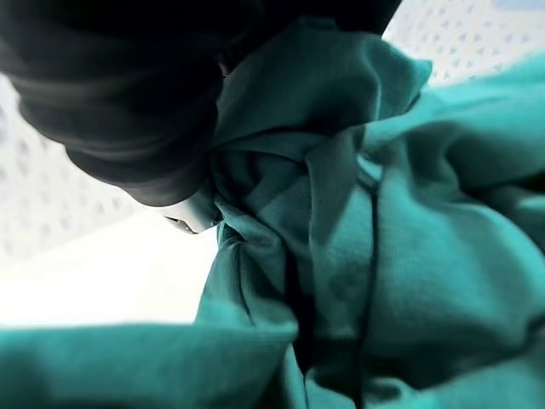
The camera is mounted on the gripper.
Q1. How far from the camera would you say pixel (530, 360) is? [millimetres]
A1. 47 mm

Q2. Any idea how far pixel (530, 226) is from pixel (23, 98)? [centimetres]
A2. 12.4 cm

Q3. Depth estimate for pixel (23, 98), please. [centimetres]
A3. 6.7 cm

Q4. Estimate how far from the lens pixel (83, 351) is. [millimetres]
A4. 39 mm

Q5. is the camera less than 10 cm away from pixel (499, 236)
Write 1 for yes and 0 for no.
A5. 1

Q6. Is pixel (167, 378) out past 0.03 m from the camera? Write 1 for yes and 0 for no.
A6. 1

